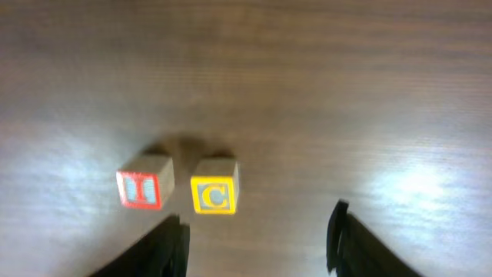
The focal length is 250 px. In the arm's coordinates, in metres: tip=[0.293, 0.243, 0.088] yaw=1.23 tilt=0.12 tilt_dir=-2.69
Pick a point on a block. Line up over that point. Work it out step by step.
Block: at (146, 175)
Where the gripper would land: (255, 142)
Gap right in the picture ≈ -0.072 m
Gap up in the picture ≈ -0.016 m
Picture right, in the arm's axes = (cos(yaw), sin(yaw)) = (cos(1.23), sin(1.23)) = (0.334, 0.942)
Picture up, in the arm's axes = (-sin(yaw), cos(yaw)) = (-0.942, 0.334)
Move = gap right · picture right + gap up · picture up = -0.072 · (0.334, 0.942) + (-0.016) · (-0.942, 0.334) = (-0.009, -0.073) m
Goal = tip + move = (0.293, 0.243) + (-0.009, -0.073) = (0.284, 0.170) m
Length of the move = √((-0.009)² + (-0.073)²) = 0.074 m
Lined up to begin with (within 0.02 m)? 0.074 ≥ 0.02, so no
